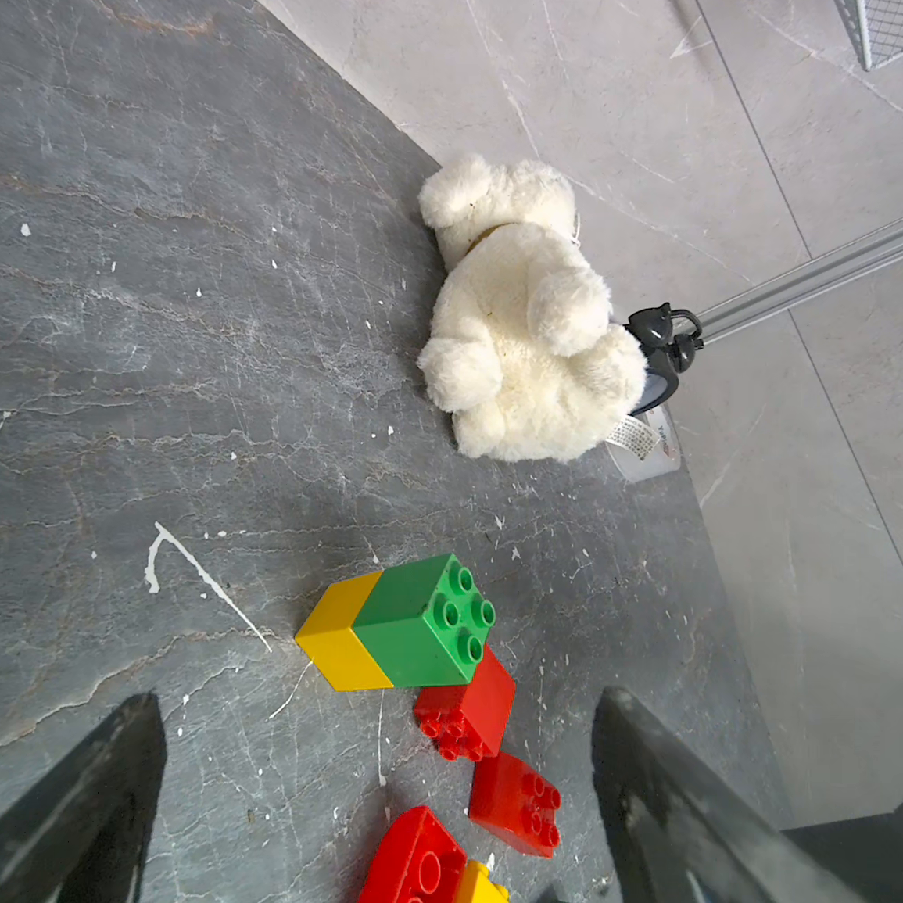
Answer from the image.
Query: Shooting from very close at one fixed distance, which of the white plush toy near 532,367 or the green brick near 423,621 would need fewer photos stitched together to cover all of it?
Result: the green brick
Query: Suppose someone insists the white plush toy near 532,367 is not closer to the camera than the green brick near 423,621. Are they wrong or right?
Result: right
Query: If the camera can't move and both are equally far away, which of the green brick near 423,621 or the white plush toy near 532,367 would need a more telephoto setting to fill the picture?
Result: the green brick
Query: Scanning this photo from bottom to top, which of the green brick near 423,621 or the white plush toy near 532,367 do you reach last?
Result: the white plush toy
